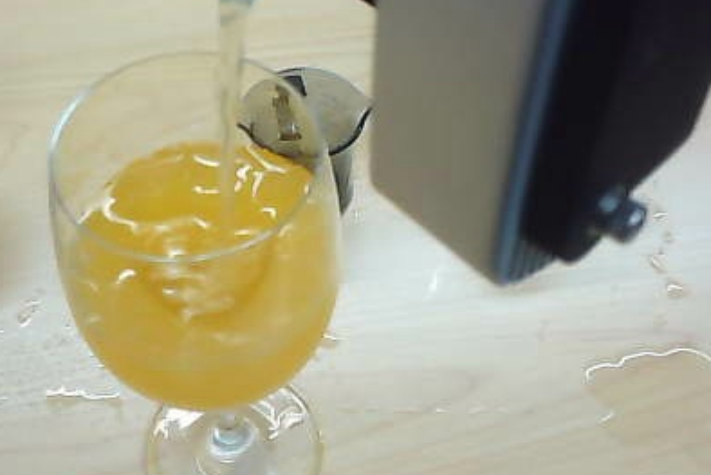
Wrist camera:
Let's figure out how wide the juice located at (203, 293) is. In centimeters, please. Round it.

7

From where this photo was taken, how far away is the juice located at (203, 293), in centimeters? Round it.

20

